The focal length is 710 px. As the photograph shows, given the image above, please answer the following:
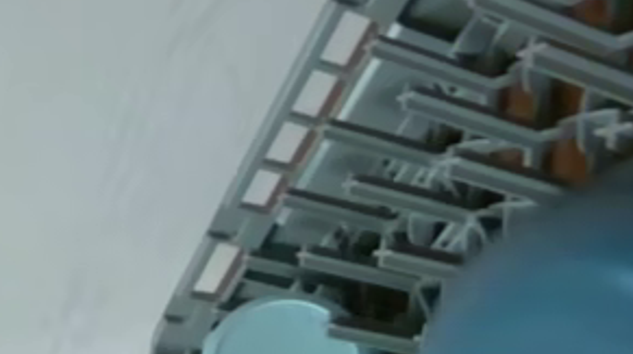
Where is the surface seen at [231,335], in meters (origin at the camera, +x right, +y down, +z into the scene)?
(-0.048, 0.091, 0.398)

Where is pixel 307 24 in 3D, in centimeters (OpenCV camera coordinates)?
(-1.0, -11.8, 57.9)

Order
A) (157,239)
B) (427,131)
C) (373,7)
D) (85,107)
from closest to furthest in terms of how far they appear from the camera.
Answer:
(373,7) → (427,131) → (85,107) → (157,239)

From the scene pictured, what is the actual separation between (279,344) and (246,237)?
14.1cm

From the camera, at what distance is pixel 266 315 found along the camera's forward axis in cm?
40.3

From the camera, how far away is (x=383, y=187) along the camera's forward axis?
453mm

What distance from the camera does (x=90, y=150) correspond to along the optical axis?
0.598 metres

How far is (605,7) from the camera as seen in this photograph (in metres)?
0.379

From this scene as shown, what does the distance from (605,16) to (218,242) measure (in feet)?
0.910

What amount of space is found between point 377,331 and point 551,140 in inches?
5.06

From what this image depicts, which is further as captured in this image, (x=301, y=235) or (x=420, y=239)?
(x=301, y=235)

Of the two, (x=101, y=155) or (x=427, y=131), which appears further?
(x=101, y=155)

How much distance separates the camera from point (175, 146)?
615 mm

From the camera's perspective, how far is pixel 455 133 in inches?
17.78

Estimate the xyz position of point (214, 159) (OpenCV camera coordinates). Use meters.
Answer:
(-0.092, -0.016, 0.632)

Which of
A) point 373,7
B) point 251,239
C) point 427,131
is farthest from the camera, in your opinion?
point 251,239

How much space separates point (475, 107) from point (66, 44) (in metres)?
0.315

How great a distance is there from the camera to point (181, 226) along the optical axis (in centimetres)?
67.0

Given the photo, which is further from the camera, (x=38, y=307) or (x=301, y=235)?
(x=38, y=307)

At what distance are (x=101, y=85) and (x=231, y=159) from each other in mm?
136

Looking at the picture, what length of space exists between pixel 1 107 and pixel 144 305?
0.880 feet

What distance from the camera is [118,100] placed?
0.577 metres

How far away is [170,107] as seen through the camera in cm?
59.2
